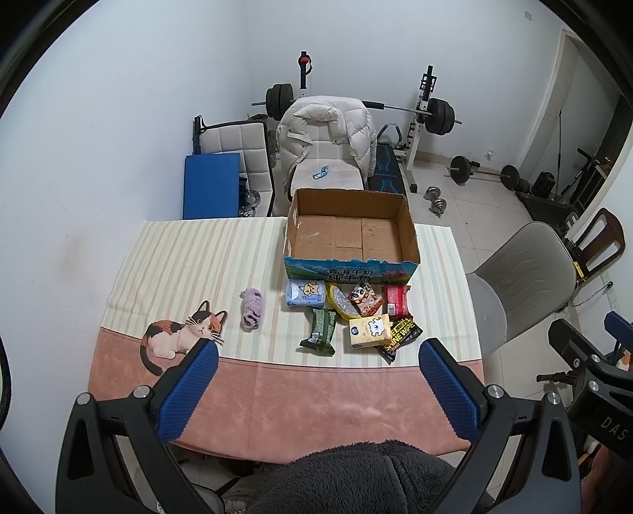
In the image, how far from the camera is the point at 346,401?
492mm

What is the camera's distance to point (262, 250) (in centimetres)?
72.9

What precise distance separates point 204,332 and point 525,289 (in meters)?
1.22

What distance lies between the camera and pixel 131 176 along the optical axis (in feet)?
2.24

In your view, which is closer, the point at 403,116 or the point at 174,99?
the point at 174,99

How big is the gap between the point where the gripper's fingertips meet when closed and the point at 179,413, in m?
0.08

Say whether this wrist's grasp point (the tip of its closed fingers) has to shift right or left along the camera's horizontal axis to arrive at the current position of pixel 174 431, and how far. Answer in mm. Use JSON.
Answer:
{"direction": "left", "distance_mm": 55}

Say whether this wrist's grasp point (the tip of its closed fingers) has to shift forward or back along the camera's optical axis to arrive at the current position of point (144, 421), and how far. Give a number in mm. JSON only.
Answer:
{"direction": "back", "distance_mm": 77}

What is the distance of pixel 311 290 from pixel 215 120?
52.83 inches

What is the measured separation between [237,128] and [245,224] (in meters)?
0.67

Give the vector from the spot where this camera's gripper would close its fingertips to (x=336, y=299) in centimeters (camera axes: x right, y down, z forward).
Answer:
(4.9, 5.1, 46.4)

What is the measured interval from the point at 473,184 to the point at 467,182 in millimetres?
83

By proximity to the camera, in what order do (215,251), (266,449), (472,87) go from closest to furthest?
(266,449), (215,251), (472,87)

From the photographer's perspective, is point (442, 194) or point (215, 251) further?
point (442, 194)

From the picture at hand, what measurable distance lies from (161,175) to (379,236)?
957mm

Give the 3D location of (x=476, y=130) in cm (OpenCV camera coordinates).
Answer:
(162.4, -137.2, 180.1)

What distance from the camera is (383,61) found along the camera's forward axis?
4.726 feet

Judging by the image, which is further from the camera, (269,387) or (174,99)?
(174,99)

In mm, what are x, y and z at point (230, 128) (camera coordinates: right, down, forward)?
(-453, -718, 1083)

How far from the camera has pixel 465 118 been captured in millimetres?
1724

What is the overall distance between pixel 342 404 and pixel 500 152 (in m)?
2.91

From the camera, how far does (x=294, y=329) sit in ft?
1.95

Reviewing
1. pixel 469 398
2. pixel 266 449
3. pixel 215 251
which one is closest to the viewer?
pixel 469 398

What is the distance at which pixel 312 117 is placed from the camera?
4.169 ft

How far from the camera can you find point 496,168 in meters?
2.10

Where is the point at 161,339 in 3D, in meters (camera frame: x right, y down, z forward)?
(-0.434, 0.207, 0.558)

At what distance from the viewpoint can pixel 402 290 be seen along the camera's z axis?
618mm
